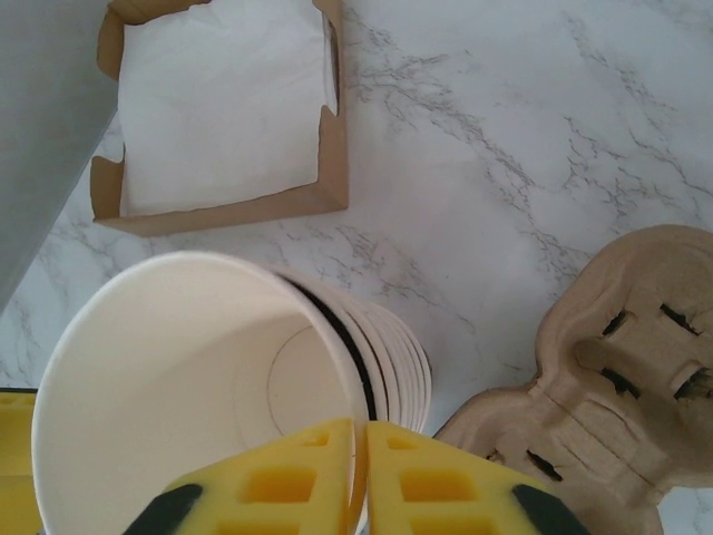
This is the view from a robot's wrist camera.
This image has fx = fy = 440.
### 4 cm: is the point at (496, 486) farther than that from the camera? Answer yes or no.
Yes

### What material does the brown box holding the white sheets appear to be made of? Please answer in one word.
Cardboard

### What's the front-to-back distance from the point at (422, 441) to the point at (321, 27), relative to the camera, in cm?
27.4

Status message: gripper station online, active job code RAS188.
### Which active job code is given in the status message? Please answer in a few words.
Job code RAS188.

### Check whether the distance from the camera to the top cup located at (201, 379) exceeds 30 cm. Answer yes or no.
No

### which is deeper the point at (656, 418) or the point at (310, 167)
point at (310, 167)

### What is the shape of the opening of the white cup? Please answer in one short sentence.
The opening of the white cup is round.

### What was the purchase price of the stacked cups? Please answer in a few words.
The photo cannot show that.

